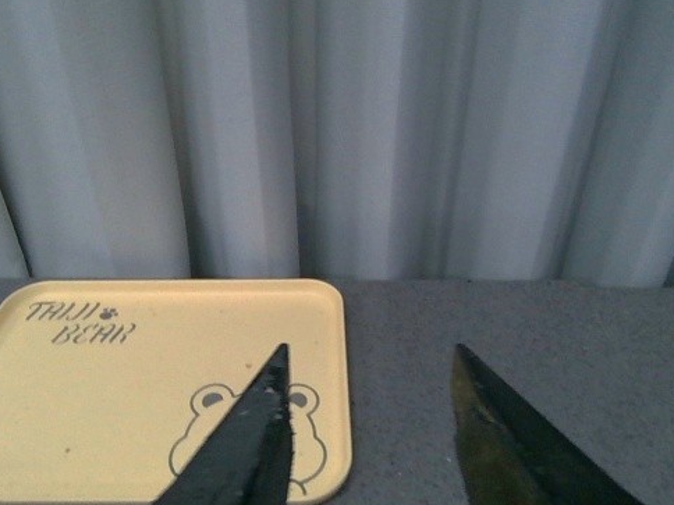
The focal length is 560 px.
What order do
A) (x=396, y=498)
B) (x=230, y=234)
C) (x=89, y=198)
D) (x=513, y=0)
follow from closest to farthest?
1. (x=396, y=498)
2. (x=513, y=0)
3. (x=89, y=198)
4. (x=230, y=234)

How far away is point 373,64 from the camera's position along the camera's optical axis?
46.0 centimetres

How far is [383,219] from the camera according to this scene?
536mm

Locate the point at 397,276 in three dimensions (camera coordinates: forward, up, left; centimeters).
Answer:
(57.9, -2.4, -6.2)

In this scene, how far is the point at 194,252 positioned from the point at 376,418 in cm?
26.9

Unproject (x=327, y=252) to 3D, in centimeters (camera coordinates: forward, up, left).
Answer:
(58.6, 0.0, 1.0)

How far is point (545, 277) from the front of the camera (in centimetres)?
57.9

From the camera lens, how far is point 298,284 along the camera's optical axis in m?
0.540

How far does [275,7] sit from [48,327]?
0.344m

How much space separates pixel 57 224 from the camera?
527mm

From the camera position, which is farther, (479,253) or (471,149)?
(479,253)

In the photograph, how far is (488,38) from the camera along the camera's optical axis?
47.0cm

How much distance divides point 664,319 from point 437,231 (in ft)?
0.725

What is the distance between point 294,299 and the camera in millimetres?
532

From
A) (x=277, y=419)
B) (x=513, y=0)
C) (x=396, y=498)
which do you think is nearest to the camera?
(x=277, y=419)

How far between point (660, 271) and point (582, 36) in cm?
26.3

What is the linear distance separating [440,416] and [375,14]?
0.316m

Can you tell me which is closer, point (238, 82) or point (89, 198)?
point (238, 82)

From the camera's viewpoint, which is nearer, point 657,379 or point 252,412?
point 252,412

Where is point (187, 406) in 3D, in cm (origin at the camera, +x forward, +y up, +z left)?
(41.6, -11.6, 11.3)

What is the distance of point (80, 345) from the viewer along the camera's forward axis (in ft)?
1.550

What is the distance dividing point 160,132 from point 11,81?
0.424 feet

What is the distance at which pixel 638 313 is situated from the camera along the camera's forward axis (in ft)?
1.723
